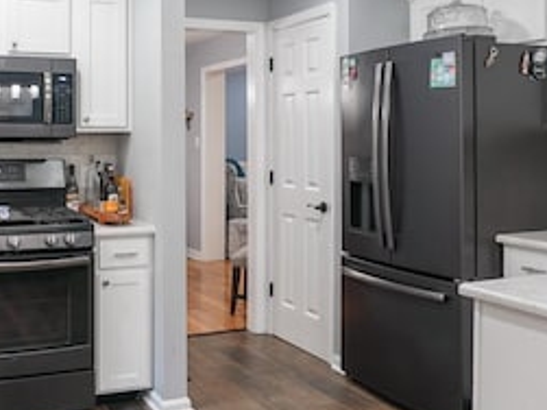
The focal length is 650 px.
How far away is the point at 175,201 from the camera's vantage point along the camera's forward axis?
3226 mm

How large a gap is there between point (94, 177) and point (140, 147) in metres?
0.52

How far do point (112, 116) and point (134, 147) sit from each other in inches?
8.3

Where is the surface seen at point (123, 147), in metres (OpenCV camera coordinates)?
(-0.89, -0.34, 3.72)

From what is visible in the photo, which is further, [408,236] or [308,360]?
[308,360]

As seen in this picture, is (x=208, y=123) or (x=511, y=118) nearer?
(x=511, y=118)

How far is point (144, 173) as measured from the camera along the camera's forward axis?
3.35 meters

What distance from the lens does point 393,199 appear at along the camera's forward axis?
11.2 feet

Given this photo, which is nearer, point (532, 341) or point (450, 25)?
point (532, 341)

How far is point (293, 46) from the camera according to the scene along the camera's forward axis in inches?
170

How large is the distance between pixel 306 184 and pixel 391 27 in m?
1.09

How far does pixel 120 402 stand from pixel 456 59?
2333mm

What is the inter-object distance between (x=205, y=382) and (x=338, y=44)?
2.09 meters

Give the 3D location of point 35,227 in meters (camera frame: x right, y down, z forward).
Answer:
(-1.13, 0.11, 2.95)

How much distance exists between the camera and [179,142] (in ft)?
10.6

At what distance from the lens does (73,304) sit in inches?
121

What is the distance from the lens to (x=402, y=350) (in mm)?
3497

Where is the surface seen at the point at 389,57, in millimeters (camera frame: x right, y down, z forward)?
(558, -756, 3402)

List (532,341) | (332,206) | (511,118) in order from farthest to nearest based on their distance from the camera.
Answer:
(332,206) > (511,118) > (532,341)

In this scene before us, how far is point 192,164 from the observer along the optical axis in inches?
288

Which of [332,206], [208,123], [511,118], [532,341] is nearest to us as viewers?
[532,341]

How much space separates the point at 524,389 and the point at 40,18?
2.66 meters

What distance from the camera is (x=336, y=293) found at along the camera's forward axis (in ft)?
13.4
